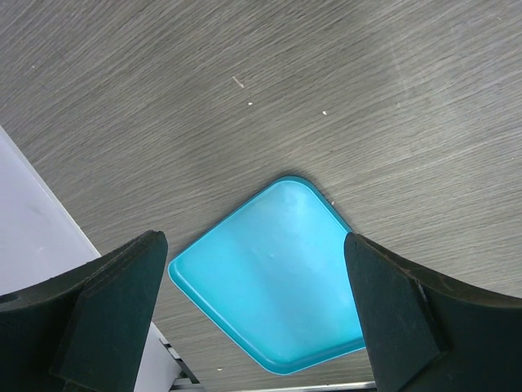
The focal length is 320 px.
Along where the gripper points, the separation between its tips and the teal lid located at (277, 278) is 2.2 inches.
The teal lid located at (277, 278) is positioned to the gripper's right.
